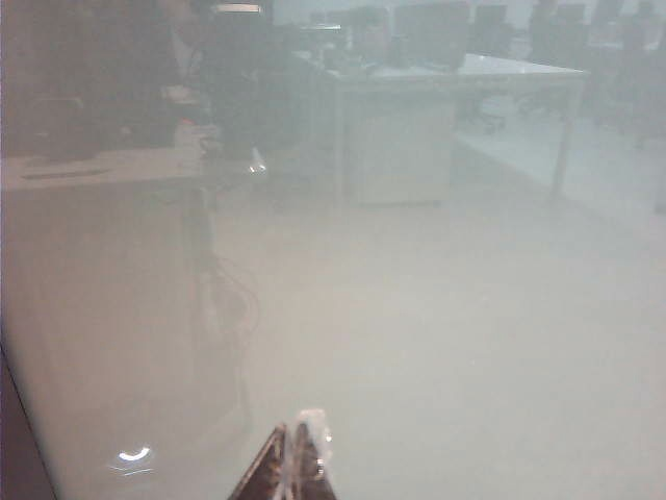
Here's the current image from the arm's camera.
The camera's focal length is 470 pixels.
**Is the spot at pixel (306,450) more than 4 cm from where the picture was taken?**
yes

